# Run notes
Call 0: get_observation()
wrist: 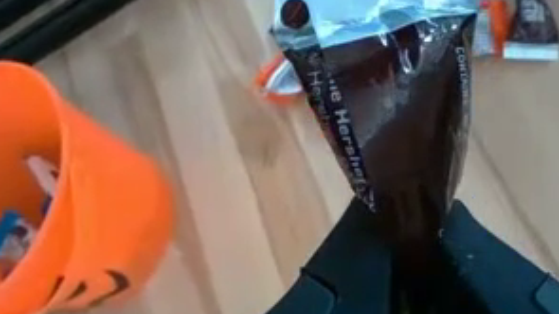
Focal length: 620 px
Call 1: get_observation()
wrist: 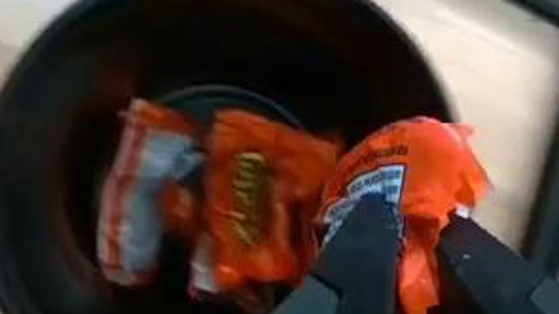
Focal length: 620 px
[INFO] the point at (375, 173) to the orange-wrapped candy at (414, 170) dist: 8 millimetres
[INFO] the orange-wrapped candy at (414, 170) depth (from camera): 104 millimetres
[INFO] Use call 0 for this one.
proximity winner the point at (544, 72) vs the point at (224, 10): the point at (544, 72)
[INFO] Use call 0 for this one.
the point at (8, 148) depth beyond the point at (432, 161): 343 millimetres
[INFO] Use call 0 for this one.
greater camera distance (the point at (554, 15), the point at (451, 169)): the point at (554, 15)
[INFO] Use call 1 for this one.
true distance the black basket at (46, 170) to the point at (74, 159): 32 millimetres
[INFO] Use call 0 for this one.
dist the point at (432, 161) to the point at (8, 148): 396 millimetres
